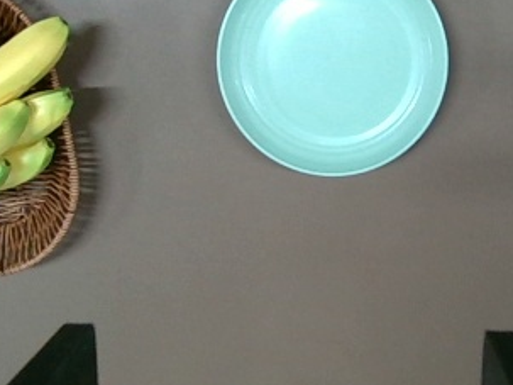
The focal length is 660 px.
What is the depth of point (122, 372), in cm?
66.1
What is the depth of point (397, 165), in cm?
60.3
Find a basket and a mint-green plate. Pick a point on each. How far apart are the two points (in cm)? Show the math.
Basket: at (0, 234), depth: about 62.6 cm
Mint-green plate: at (332, 43), depth: about 58.1 cm
Offset in the image plane: about 36.4 cm
Depth offset = 62.6 - 58.1 = 4.5 cm
Total distance = sqrt(offset in the image plane^2 + depth offset^2) = sqrt(36.4^2 + 4.5^2) = 36.7 cm
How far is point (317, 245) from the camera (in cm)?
62.2
